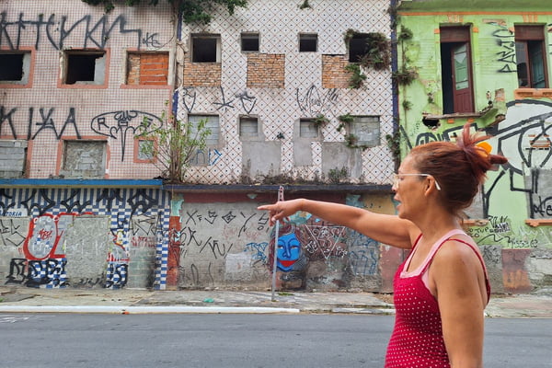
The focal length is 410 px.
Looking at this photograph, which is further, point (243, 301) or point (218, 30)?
point (218, 30)

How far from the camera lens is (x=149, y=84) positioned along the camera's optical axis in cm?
1393

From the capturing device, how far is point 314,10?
561 inches

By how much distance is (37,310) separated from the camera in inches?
359

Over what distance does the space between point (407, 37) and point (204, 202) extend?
8876mm

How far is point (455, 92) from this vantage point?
46.2 feet

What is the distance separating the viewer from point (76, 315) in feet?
28.3

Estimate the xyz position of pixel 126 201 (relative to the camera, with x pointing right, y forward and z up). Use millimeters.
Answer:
(-4860, 13188, -553)

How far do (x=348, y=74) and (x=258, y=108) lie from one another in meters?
3.28

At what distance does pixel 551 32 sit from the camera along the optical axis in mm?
13805

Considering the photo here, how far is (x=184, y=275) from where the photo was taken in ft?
41.9

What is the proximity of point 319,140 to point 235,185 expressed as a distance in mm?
3278

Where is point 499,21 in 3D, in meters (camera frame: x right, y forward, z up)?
(7.61, 13.84, 5.54)

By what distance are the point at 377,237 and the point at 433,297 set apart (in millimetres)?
746

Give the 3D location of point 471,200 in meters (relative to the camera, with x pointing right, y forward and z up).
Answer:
(0.76, 1.57, -0.06)

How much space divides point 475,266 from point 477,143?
48 centimetres

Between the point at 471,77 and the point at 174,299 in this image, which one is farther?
the point at 471,77

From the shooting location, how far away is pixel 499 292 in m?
12.4

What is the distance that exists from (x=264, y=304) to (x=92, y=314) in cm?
386

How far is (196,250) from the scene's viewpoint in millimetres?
12883
